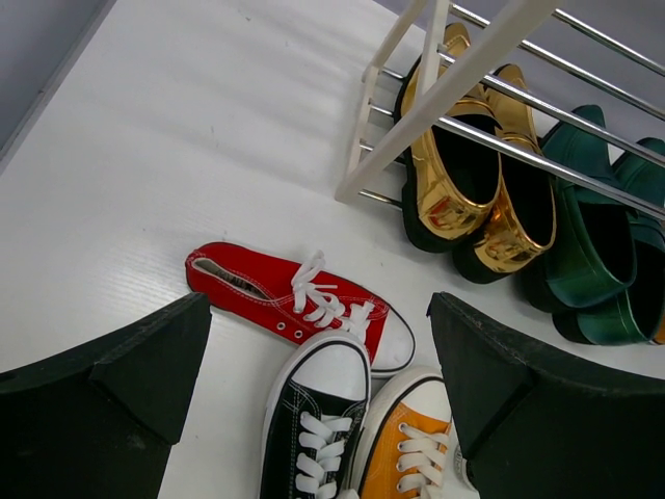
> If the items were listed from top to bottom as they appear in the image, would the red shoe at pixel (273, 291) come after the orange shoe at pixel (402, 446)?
no
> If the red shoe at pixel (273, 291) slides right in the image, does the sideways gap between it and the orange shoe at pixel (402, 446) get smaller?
yes
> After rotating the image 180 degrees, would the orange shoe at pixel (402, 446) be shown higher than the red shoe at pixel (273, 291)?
yes
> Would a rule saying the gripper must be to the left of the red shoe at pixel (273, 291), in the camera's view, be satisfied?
no
